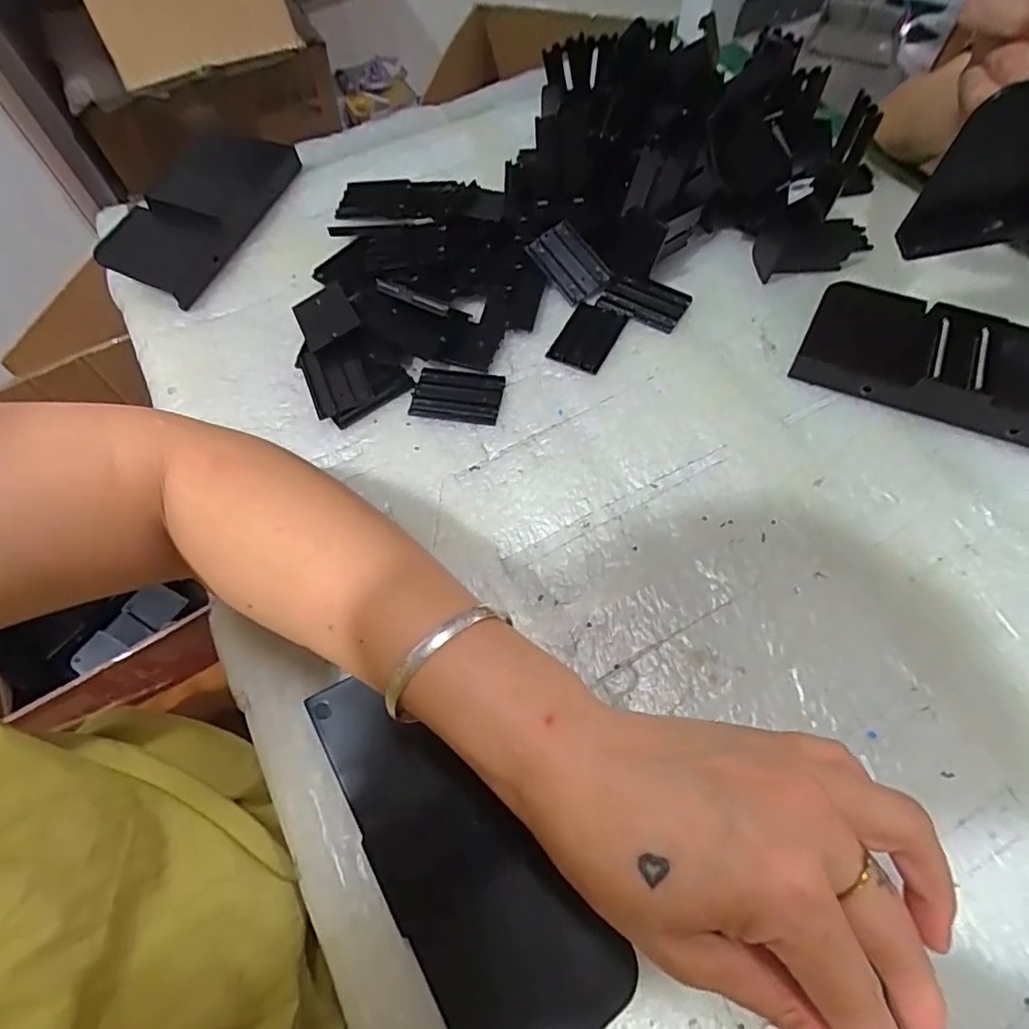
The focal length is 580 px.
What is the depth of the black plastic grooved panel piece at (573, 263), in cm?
39.8
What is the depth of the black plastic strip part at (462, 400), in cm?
35.9
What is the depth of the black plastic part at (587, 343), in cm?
37.9
